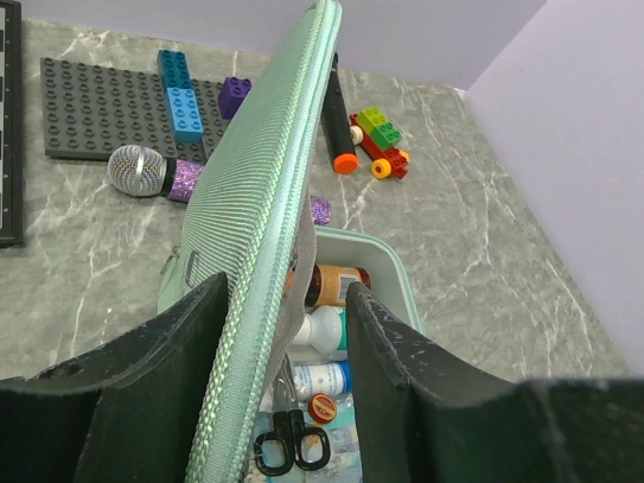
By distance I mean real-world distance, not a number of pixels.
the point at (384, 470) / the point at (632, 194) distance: 79 cm
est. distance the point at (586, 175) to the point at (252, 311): 81 cm
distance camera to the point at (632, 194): 72 cm
